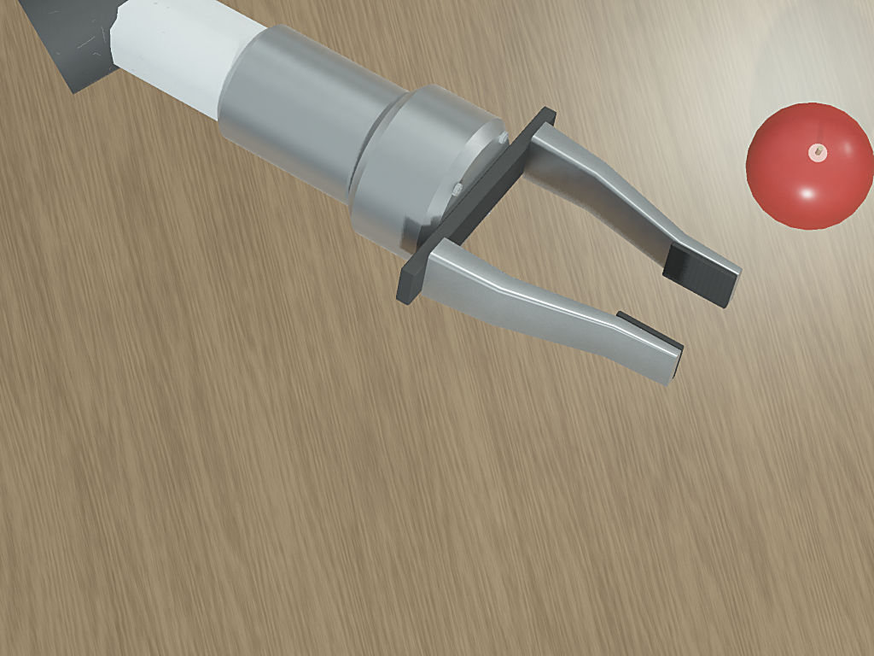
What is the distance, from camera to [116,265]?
1269 mm

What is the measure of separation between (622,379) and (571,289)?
0.05 meters

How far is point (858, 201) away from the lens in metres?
1.23

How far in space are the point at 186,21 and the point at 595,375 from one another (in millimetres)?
340

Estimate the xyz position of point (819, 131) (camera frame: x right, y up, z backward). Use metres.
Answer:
(0.179, 0.092, -1.219)

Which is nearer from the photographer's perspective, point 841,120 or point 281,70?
point 281,70

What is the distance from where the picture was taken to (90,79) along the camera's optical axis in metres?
1.02

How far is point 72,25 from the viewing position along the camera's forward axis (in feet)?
3.29

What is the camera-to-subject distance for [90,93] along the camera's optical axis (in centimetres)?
128.3

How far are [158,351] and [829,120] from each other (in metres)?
0.34

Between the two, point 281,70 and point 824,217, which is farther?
point 824,217

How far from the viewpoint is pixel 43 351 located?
49.69 inches

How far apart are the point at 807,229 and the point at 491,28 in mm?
186

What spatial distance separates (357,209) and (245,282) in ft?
0.98

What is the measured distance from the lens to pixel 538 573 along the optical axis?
4.075ft

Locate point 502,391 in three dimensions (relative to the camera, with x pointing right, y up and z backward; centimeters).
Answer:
(3.2, -3.1, -125.6)

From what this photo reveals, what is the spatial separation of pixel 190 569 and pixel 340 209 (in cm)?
18.9

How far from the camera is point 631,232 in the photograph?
99.3cm

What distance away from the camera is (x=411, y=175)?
3.153ft

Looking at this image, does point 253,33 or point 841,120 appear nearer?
point 253,33

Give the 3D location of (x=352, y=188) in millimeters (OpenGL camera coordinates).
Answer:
(-32, 52, -975)
